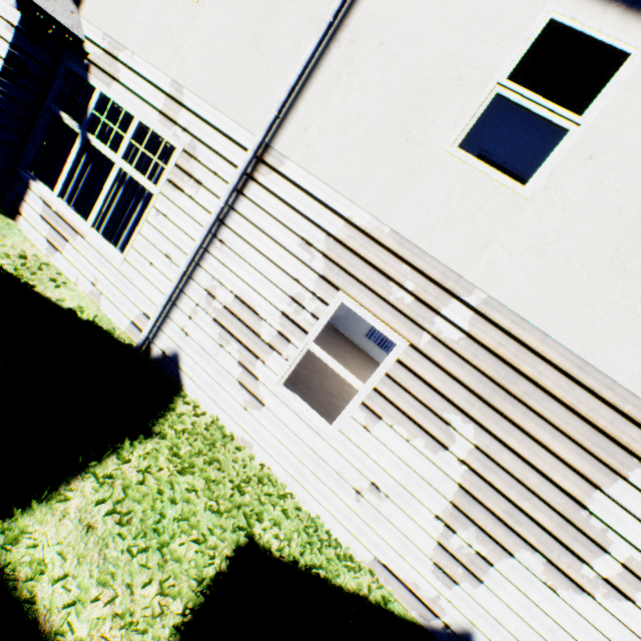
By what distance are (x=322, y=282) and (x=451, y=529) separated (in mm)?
3234

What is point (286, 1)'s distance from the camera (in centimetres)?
399

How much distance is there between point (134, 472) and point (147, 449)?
0.33 meters

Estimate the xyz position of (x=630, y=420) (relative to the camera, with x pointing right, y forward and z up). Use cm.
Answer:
(302, 312, -97)

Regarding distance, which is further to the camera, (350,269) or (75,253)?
(75,253)

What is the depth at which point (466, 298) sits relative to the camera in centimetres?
352

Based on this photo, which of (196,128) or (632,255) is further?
(196,128)

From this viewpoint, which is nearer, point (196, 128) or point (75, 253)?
point (196, 128)

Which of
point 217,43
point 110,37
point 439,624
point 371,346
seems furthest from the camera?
point 371,346

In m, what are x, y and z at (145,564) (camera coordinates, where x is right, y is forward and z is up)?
(-1.40, 2.56, -1.95)

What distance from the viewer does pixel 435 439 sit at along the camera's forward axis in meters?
3.68

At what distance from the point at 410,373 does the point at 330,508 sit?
2048mm

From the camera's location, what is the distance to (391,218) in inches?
146

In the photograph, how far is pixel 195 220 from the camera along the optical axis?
453 cm

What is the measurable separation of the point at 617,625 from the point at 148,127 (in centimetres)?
856

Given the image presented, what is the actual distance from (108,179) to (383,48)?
436 centimetres

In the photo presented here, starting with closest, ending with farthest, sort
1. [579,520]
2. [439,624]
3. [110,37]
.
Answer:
[579,520]
[439,624]
[110,37]

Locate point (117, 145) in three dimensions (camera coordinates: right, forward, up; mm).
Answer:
(-3302, 5219, 2846)

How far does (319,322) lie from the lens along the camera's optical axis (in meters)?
4.02

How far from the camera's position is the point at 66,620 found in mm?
2125

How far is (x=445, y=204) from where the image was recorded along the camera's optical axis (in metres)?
3.54

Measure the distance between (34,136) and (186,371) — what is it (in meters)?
4.89

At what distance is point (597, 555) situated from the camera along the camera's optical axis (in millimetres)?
3250
